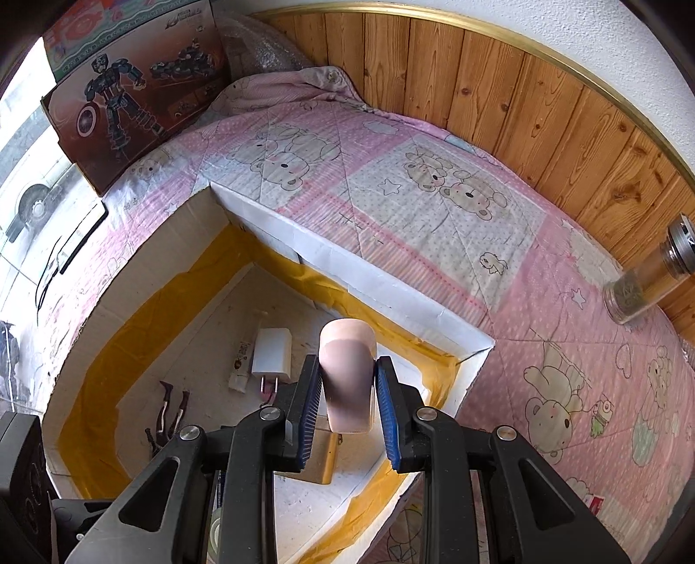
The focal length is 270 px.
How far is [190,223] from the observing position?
177 mm

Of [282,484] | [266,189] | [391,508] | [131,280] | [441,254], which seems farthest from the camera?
[266,189]

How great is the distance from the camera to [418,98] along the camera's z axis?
1.183ft

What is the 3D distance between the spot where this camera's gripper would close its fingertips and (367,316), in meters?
0.057

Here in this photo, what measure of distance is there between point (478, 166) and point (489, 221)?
0.119 metres

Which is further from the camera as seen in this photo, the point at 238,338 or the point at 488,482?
the point at 238,338

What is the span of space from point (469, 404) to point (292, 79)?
23.75 inches

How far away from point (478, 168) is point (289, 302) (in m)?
0.341

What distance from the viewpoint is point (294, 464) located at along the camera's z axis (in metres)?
0.066

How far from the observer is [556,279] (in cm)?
26.1

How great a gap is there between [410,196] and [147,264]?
30.0 cm

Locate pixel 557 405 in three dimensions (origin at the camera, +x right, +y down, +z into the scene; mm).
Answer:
(220, 117, 197)

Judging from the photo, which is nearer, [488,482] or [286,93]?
[488,482]

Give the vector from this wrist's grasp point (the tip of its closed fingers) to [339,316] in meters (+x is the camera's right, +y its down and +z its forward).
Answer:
(-0.007, -0.017, 0.098)

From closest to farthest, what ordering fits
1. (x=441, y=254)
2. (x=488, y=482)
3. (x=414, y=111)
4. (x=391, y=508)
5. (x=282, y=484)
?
(x=488, y=482)
(x=391, y=508)
(x=282, y=484)
(x=441, y=254)
(x=414, y=111)

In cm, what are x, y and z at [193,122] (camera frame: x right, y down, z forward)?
(-36.7, -40.8, 46.2)

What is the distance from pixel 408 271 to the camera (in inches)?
10.67

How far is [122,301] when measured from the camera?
5.87 inches

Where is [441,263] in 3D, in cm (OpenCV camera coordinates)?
(10.1, -3.3, 27.5)

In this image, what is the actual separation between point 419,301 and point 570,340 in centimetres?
25.0

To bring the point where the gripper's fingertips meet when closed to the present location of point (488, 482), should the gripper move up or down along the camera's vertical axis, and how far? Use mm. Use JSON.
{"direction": "down", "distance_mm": 20}

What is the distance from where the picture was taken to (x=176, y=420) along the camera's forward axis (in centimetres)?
20.0

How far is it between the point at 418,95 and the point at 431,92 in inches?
1.00

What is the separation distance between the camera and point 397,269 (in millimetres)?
272

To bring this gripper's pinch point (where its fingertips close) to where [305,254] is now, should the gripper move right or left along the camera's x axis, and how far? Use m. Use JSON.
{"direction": "left", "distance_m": 0.026}

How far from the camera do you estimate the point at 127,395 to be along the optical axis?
184mm

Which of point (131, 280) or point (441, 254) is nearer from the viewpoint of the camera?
point (131, 280)
